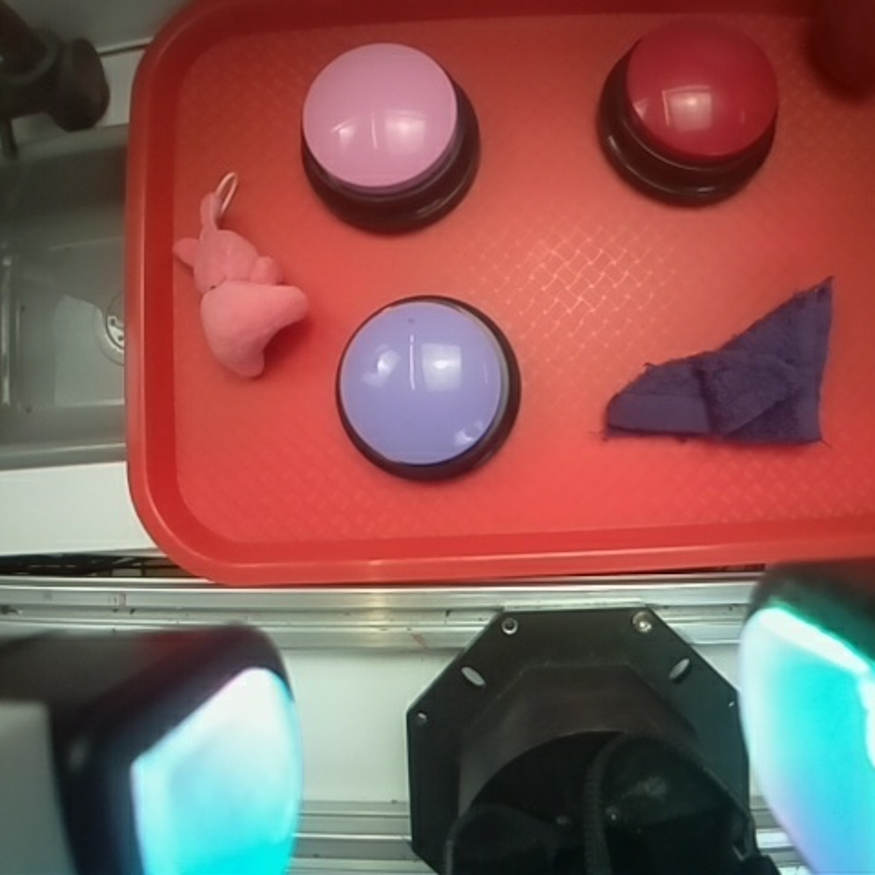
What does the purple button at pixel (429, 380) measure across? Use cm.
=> 7.5
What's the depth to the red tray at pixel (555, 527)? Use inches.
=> 11.5
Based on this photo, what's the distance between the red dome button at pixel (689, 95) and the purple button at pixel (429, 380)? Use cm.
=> 17.6
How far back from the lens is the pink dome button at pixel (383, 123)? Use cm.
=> 26.4
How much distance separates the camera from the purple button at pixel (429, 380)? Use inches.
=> 10.2
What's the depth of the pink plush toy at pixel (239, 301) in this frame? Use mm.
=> 259
